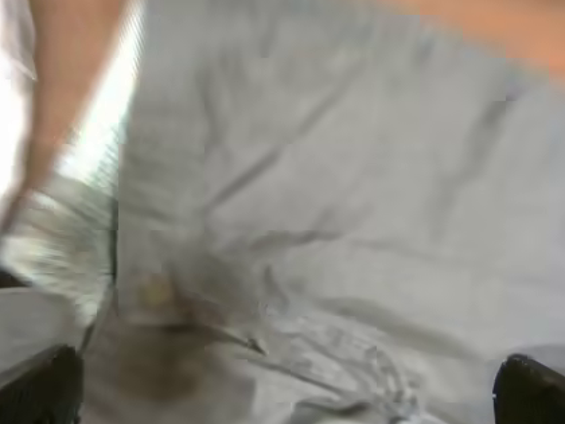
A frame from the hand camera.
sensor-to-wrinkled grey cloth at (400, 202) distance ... 32.6 cm
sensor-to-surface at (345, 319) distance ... 31.7 cm
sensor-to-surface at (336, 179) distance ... 31.9 cm
